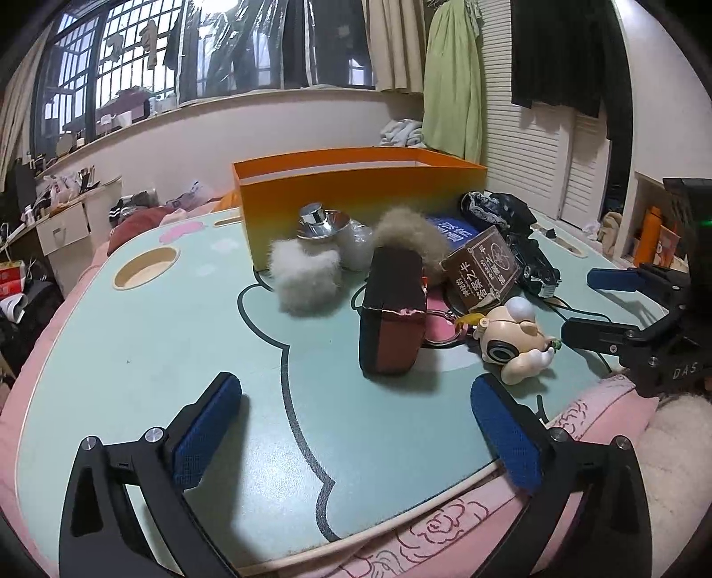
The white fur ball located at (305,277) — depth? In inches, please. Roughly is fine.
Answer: I'd say 6 in.
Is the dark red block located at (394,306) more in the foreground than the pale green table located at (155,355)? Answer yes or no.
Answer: Yes.
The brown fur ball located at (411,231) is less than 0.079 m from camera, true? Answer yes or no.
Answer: No.
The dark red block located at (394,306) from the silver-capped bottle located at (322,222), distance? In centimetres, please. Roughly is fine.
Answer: Somewhere around 9 cm.
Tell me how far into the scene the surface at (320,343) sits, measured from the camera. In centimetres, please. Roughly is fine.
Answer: Roughly 14 cm from the viewpoint.
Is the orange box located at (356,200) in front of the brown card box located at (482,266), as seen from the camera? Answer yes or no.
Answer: No.
